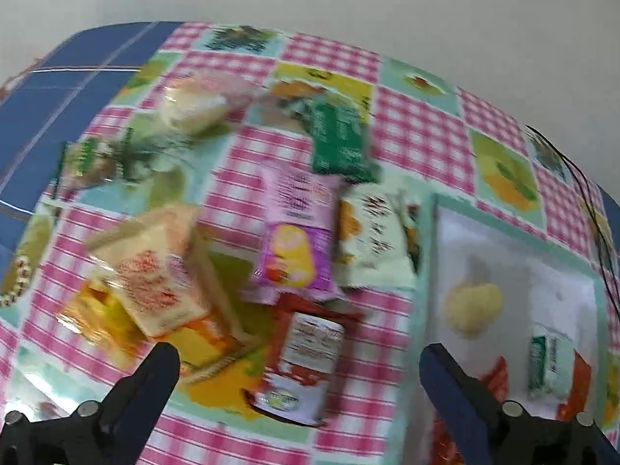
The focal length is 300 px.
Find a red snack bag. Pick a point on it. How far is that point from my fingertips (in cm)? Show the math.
Where the fingertips would meet: at (296, 340), depth: about 13.1 cm
Red snack bag: at (308, 335), depth: about 17.3 cm
Ahead = object depth - fingertip depth = 17.3 - 13.1 = 4.2 cm
Right of the fingertips: about 0.7 cm
Down from the fingertips: about 0.9 cm
Straight-line distance = sqrt(ahead^2 + right^2 + down^2) = sqrt(4.2^2 + 0.7^2 + 0.9^2) = 4.4 cm
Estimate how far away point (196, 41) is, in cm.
30.7
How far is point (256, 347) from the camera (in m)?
0.19
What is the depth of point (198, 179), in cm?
23.3
